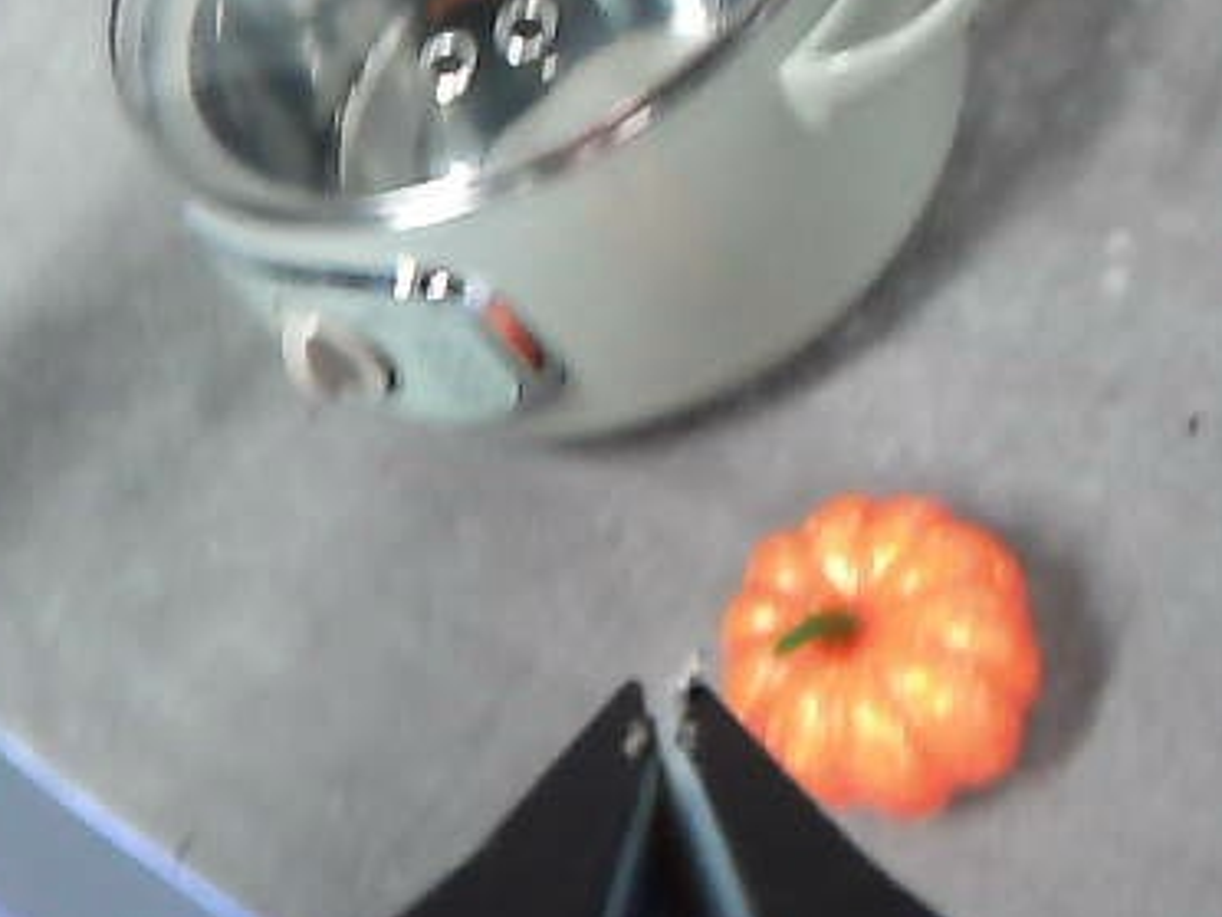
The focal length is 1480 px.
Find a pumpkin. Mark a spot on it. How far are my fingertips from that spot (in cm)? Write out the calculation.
Where the fingertips would meet: pixel (662, 718), depth ≈ 13.4 cm
Pumpkin: pixel (885, 649), depth ≈ 36.1 cm
Forward = object depth - fingertip depth = 36.1 - 13.4 = 22.7 cm
Right of the fingertips ≈ 5.4 cm
Down from the fingertips ≈ 2.7 cm
Distance = √(forward² + right² + down²) = √(22.7² + 5.4² + 2.7²) = 23.5 cm
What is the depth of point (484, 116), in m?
0.542
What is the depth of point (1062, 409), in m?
0.433
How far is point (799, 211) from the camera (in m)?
0.407
